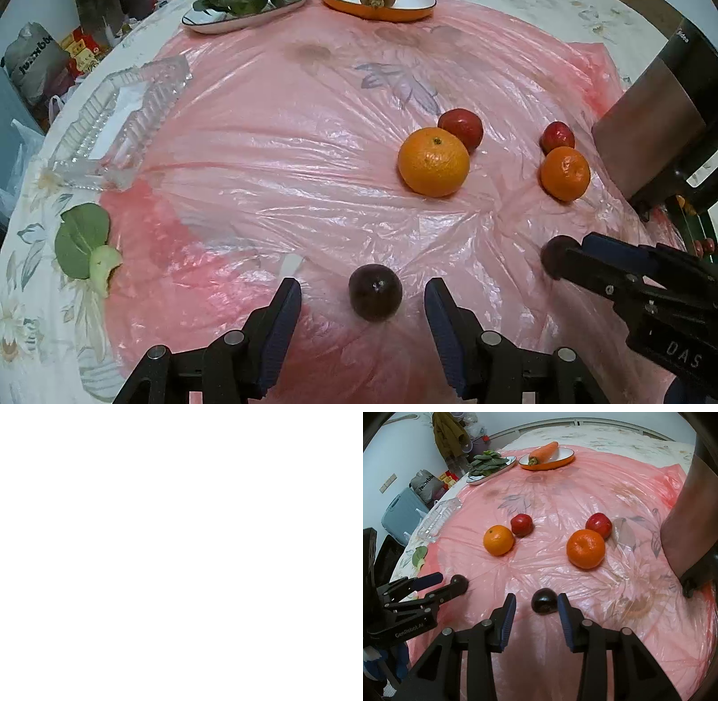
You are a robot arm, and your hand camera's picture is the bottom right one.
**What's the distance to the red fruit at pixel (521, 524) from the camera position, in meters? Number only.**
0.183

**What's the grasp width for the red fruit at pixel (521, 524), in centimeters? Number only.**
3.2

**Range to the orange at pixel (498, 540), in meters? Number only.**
0.175

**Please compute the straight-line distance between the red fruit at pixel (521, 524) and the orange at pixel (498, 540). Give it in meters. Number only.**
0.038

